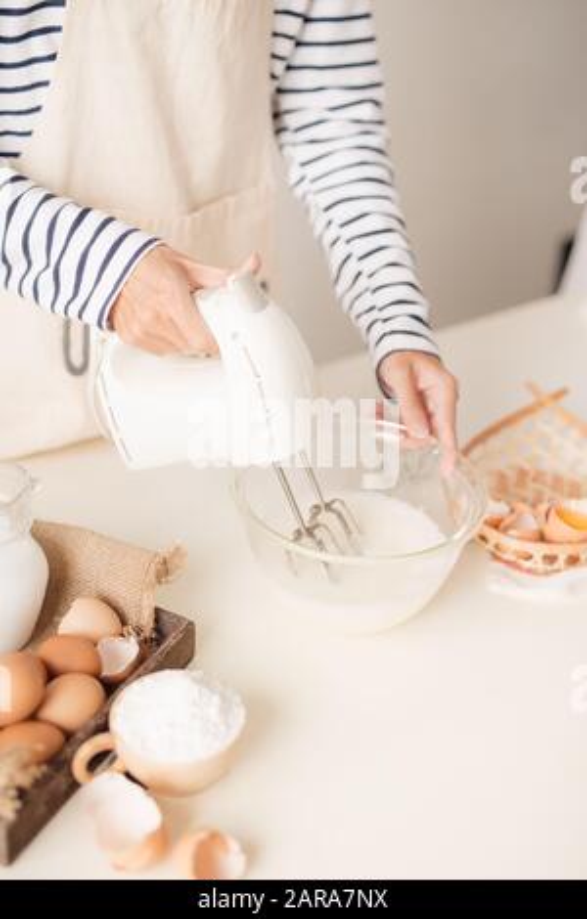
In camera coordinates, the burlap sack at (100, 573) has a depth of 1249 millimetres.
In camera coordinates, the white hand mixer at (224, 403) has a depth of 1207 millimetres.
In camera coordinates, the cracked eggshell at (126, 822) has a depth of 1101 millimetres.
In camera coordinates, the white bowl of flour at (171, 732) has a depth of 1110 millimetres.
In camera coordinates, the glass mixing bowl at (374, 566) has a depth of 1232 millimetres.
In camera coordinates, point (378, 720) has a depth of 1200 millimetres.
